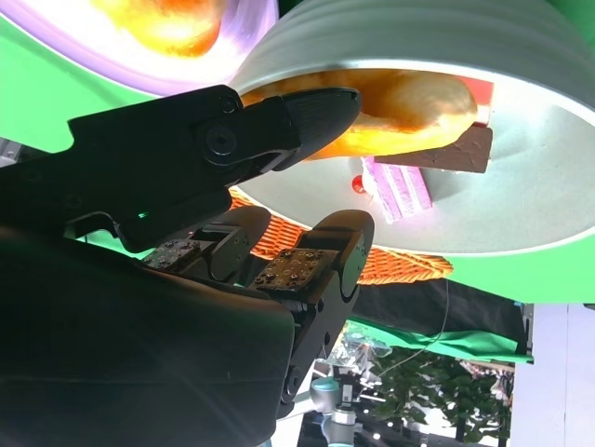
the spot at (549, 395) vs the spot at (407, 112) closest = spot at (407, 112)
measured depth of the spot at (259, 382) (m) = 0.073
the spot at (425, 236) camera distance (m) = 0.265
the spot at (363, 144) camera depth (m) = 0.131
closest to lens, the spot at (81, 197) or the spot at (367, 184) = spot at (81, 197)
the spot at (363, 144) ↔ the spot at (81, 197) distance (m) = 0.094
